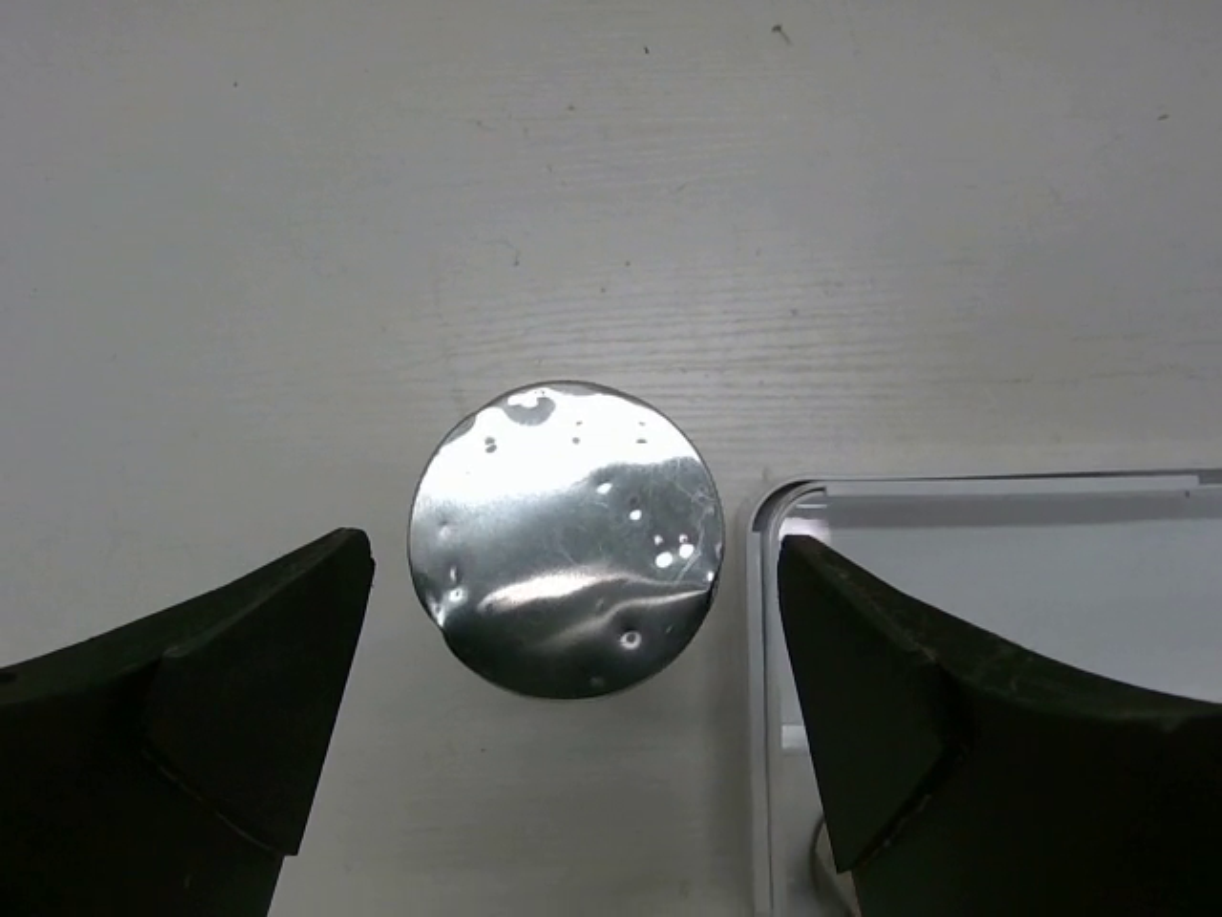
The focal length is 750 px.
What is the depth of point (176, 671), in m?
0.084
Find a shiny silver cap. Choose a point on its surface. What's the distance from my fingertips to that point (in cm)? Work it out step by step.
Where the fingertips would meet: pixel (569, 550), depth ≈ 14.9 cm
Shiny silver cap: pixel (566, 533), depth ≈ 13.3 cm
Ahead = object depth - fingertip depth = 13.3 - 14.9 = -1.6 cm
Right of the fingertips ≈ 0.0 cm
Down from the fingertips ≈ -0.5 cm
Total distance = √(ahead² + right² + down²) = √((-1.6)² + 0.0² + (-0.5)²) = 1.7 cm
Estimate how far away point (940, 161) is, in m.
0.292
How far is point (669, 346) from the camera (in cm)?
28.8
